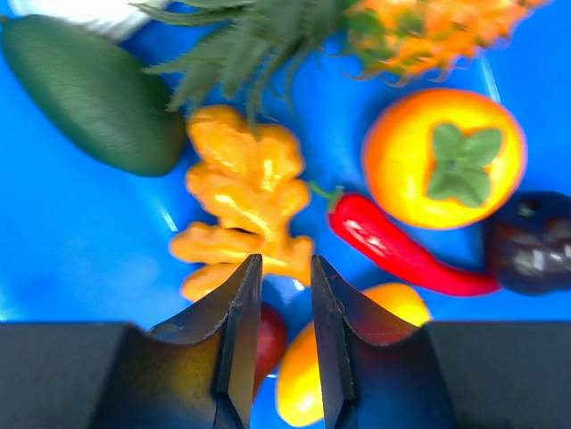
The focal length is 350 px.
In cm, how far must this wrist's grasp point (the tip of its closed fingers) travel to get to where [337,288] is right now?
4.8

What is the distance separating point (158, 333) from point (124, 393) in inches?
1.42

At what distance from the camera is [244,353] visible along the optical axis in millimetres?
91

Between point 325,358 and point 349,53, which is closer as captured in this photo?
point 325,358

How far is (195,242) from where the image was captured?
215mm

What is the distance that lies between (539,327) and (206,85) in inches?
6.64

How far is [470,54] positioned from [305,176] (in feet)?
0.37

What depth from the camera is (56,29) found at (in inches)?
6.25

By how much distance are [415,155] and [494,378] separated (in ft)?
0.55

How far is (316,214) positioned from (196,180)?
84mm

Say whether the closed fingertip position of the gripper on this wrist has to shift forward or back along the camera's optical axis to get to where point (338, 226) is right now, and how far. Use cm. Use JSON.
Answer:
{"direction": "forward", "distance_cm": 7.2}

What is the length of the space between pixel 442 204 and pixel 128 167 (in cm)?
17.1

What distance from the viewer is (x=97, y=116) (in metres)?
0.17

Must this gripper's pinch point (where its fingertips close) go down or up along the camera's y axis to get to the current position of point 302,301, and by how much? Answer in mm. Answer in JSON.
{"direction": "down", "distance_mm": 41}

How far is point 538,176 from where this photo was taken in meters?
0.23

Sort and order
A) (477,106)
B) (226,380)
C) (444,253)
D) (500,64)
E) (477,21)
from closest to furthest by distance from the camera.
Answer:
(226,380) → (477,21) → (477,106) → (500,64) → (444,253)

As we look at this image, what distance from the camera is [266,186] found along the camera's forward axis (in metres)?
0.21

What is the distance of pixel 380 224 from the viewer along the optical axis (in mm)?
222

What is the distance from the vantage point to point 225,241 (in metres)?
0.21

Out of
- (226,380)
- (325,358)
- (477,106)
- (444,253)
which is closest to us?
(226,380)

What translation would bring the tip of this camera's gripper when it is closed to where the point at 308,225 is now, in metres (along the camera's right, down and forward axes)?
(0.015, -0.014, 0.094)

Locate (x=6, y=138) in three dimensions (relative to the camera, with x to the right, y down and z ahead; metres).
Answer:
(-0.123, -0.034, 0.150)

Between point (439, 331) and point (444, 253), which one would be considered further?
point (444, 253)

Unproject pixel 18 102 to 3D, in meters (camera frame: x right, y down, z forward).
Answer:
(-0.124, -0.053, 0.158)

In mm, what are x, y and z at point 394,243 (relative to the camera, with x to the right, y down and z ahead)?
(68, 16, 224)

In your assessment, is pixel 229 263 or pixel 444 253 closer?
pixel 229 263

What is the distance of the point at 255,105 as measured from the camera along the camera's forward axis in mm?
189
